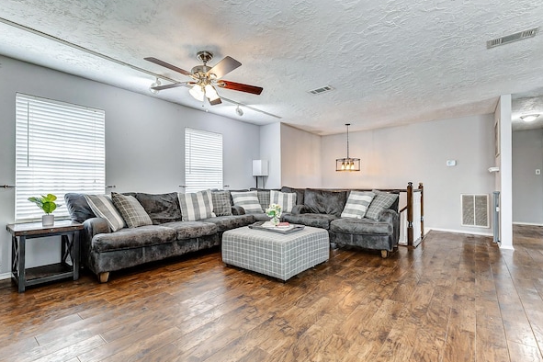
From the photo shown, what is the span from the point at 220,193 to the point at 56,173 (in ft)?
8.18

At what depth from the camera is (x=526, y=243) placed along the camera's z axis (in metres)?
4.65

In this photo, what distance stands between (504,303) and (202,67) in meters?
3.68

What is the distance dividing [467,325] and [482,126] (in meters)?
5.22

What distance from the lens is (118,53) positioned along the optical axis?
2.93 m

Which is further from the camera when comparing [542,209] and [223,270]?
[542,209]

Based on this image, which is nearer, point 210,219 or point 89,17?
point 89,17

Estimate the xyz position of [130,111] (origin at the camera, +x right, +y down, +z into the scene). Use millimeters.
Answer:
(-2279, -1123, 4188)

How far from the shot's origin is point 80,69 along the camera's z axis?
3.35 metres

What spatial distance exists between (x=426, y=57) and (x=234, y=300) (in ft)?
11.1

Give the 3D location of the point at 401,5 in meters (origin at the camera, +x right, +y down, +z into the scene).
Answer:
(1.06, -1.42, 2.13)

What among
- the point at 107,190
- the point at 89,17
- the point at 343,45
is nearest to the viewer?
the point at 89,17

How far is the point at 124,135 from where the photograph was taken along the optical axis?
13.5 feet

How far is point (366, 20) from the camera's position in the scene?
7.64 ft

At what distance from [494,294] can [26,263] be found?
5177 millimetres

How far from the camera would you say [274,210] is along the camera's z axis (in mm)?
3454

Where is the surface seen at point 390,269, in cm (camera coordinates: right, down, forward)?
(152, 113, 332)

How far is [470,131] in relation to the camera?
18.7 ft

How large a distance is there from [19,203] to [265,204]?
3.86m

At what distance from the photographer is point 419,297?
2481mm

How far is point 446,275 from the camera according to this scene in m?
3.08

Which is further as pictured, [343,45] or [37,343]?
[343,45]

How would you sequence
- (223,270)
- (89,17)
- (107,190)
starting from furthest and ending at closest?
(107,190), (223,270), (89,17)
